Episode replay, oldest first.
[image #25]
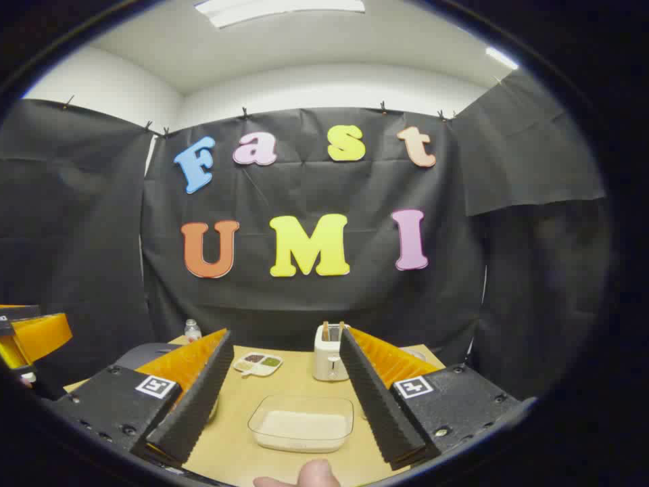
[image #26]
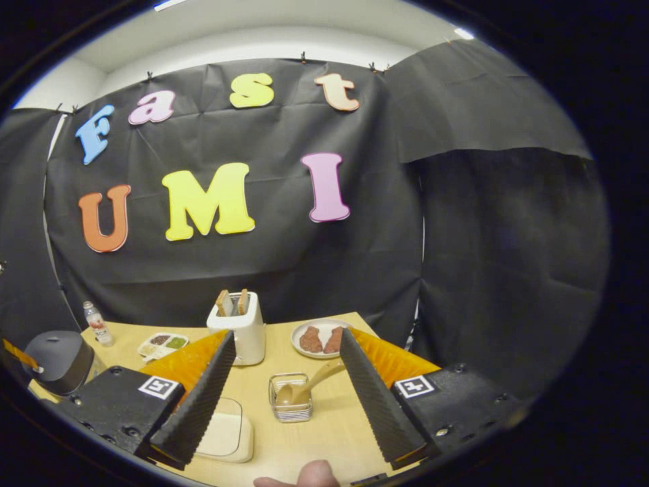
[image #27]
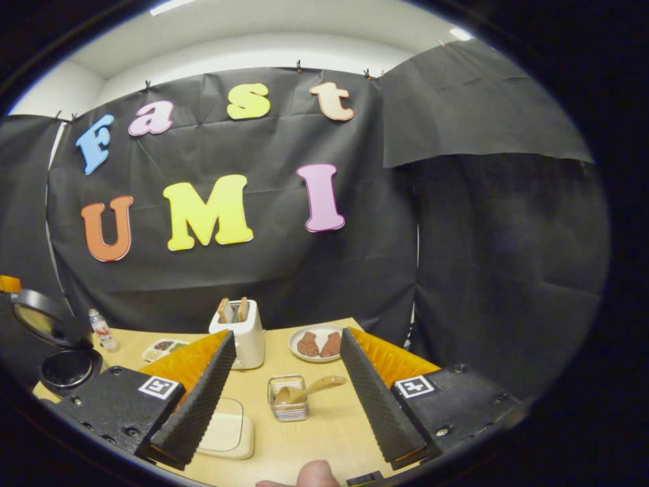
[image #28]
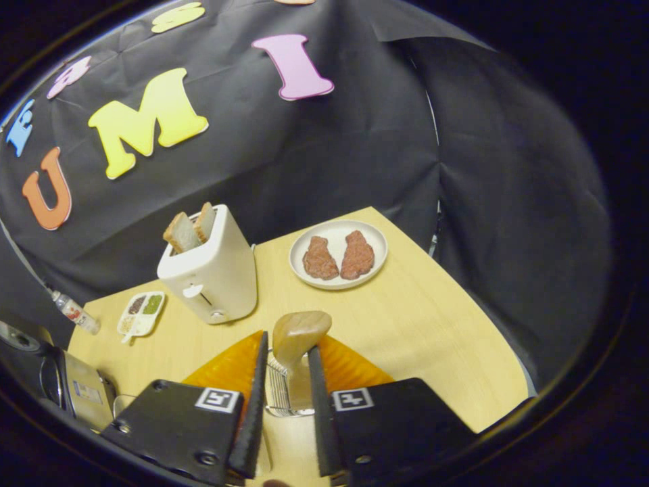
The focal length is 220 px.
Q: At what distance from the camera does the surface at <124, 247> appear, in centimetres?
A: Approx. 48.6 cm.
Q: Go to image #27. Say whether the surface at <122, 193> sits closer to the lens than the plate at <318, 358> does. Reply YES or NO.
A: NO.
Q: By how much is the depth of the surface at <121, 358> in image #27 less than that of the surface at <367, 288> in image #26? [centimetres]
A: 56.6 cm.
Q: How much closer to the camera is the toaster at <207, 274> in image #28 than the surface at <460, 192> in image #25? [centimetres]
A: 74.3 cm.
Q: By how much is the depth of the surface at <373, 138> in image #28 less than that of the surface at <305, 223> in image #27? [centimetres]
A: 25.2 cm.
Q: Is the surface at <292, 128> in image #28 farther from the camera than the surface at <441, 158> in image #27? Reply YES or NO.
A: NO.
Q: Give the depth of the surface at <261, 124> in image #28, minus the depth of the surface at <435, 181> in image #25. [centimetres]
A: -53.2 cm.
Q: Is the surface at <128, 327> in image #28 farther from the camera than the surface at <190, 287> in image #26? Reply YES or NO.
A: NO.
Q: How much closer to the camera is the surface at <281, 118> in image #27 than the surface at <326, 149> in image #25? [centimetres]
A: 21.8 cm.
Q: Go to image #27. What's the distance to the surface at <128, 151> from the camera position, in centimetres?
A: Approx. 58.7 cm.
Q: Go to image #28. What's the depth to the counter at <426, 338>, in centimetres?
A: Approx. 26.1 cm.
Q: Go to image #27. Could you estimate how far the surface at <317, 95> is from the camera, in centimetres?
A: Approx. 89.3 cm.
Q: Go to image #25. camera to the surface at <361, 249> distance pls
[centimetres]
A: Approx. 99.4 cm.
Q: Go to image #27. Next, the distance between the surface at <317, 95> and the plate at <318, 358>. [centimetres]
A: Approx. 128.3 cm.
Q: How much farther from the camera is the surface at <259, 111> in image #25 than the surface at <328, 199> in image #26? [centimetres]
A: 20.7 cm.
